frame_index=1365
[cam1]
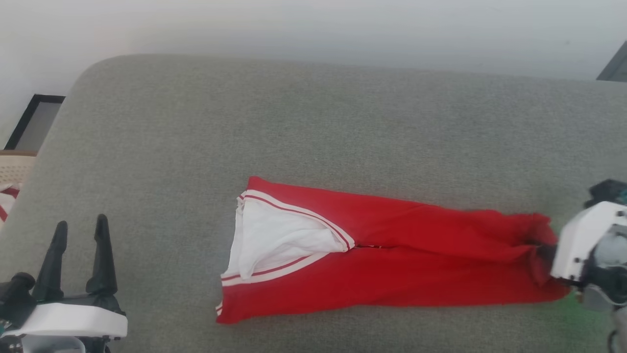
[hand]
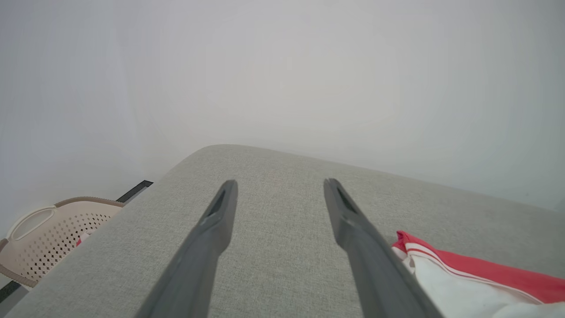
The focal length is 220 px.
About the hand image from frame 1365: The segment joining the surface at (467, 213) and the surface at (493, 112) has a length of 0.263 metres.
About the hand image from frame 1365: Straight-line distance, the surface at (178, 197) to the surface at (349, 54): 0.427 metres.
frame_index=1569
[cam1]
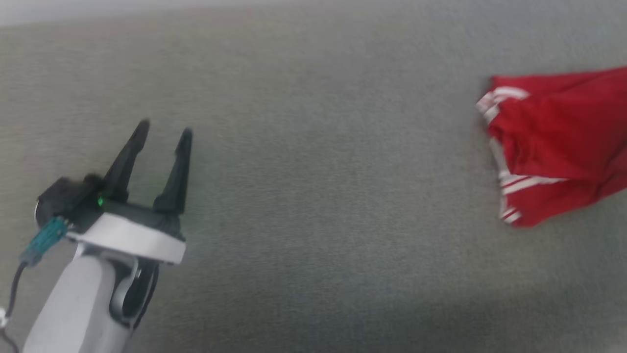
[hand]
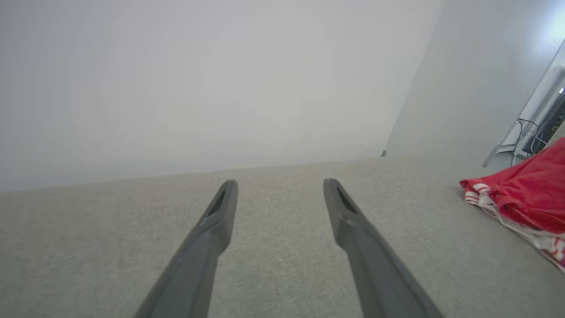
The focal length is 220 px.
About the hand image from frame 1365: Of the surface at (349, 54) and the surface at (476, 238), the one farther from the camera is the surface at (349, 54).
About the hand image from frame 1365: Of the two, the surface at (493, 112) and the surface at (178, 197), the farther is the surface at (493, 112).
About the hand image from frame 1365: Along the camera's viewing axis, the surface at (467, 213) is 0.318 metres out.
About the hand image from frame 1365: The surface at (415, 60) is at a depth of 0.428 metres.
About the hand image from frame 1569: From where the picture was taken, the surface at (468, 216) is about 0.279 metres away.
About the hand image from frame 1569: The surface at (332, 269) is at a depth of 0.194 metres.
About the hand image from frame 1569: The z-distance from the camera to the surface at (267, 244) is 0.208 metres.
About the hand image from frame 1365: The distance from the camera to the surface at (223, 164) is 0.399 metres.
